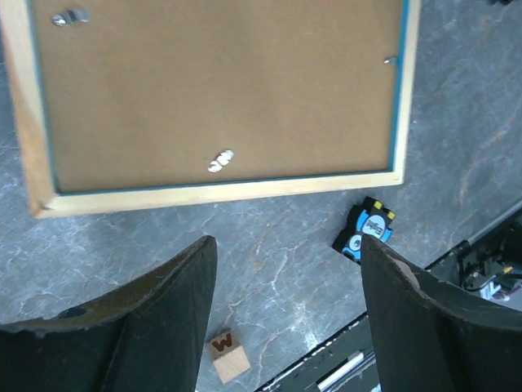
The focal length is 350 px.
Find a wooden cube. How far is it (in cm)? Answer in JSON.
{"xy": [229, 359], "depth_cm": 32.4}
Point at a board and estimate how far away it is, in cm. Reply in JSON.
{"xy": [167, 83], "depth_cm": 26.9}
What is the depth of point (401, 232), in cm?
43.0
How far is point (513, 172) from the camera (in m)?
0.510
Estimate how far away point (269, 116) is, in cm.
30.8
